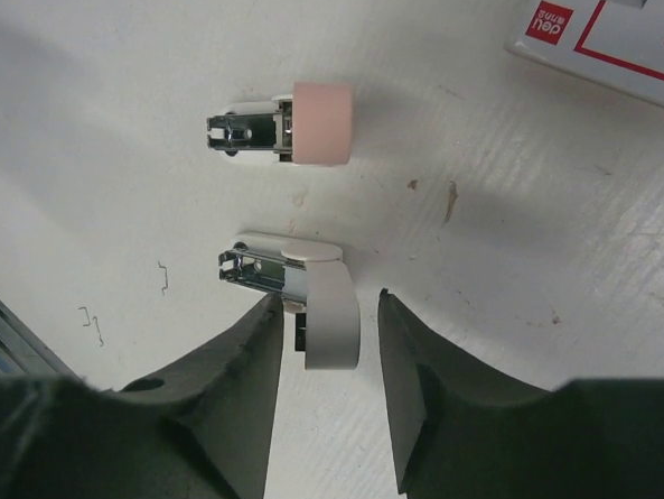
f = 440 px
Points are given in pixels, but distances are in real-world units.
Determine the distance from the spot at pixel (571,259) to the spot at pixel (176,214). No need to be exact. Tell me briefly. Roughly 189 mm in a straight line.
Is the spot at pixel (176,214) farther from the camera than the spot at pixel (400,319)? (Y/N) Y
How much distance lies between the spot at pixel (394,493) and the spot at pixel (400,319), point to point? No need to be exact. Answer in a sentence. It comes to 132 mm.
Depth to the spot at pixel (309,295), please. No need to be exact. Tell me briefly. Around 136 mm.
Determine whether the spot at pixel (571,259) or the spot at pixel (365,422) is closer to the camera. Answer in a sentence. The spot at pixel (571,259) is the nearer one.
